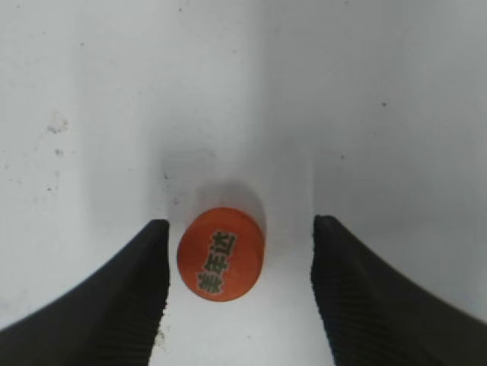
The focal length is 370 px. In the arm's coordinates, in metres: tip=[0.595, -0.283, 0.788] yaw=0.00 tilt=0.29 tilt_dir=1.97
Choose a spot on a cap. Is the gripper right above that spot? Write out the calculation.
Cap: at (221, 263)
Spot straight below the gripper: (241, 247)
Error right in the image ≈ -0.007 m
Error up in the image ≈ -0.004 m
Image right, in the arm's axes = (cos(yaw), sin(yaw)) = (cos(0.00), sin(0.00)) = (1.000, 0.000)
Image up, in the arm's axes = (-sin(yaw), cos(yaw)) = (0.000, 1.000)
Move = error right · image right + error up · image up = -0.007 · (1.000, 0.000) + (-0.004) · (0.000, 1.000) = (-0.007, -0.004) m
New position = tip + move = (0.595, -0.283) + (-0.007, -0.004) = (0.588, -0.287) m
Distance to move = √((-0.007)² + (-0.004)²) = 0.008 m
Lined up (within 0.02 m)? 0.008 < 0.02, so yes
